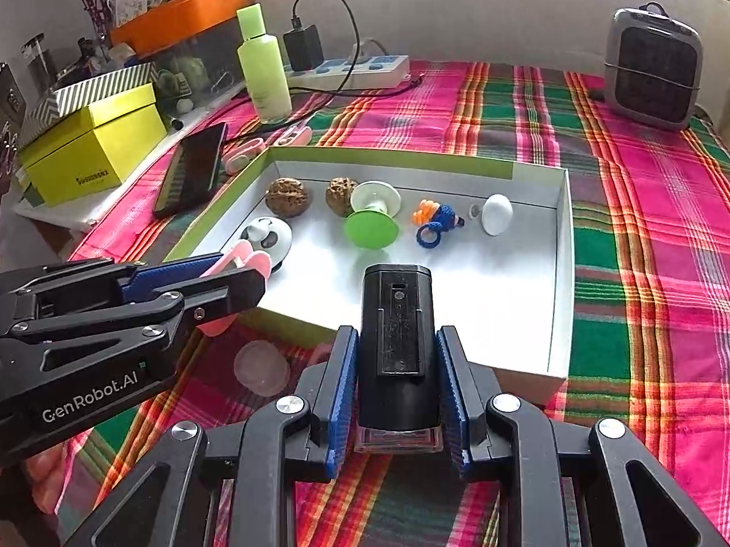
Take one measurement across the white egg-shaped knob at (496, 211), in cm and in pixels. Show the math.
Actual span ≈ 2.6 cm
Endpoints: (496, 194), (496, 235)
Span in pixels = 235 - 194 = 41 px
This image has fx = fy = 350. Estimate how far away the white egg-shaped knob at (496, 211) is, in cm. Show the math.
Distance = focal length * actual span / span in pixels = 350 * 2.6 / 41 = 22.2 cm
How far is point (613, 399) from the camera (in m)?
0.139
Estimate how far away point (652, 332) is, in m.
0.158
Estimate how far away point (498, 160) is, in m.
0.223
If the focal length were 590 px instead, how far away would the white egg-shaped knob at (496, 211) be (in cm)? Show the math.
Distance = focal length * actual span / span in pixels = 590 * 2.6 / 41 = 37.4 cm
